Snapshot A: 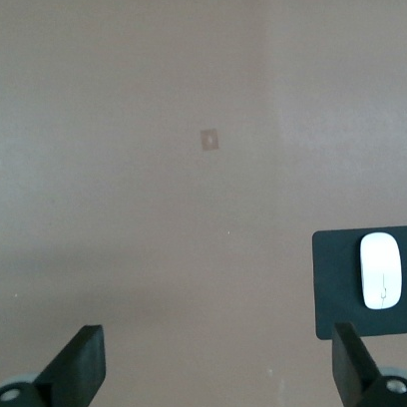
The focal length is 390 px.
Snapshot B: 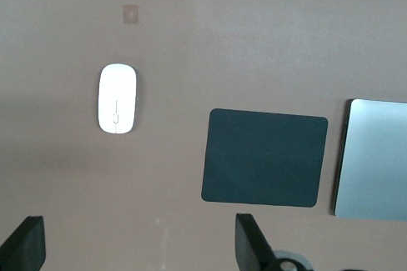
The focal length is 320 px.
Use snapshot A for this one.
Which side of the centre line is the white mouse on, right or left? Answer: right
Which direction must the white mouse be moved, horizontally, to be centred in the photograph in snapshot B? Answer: right
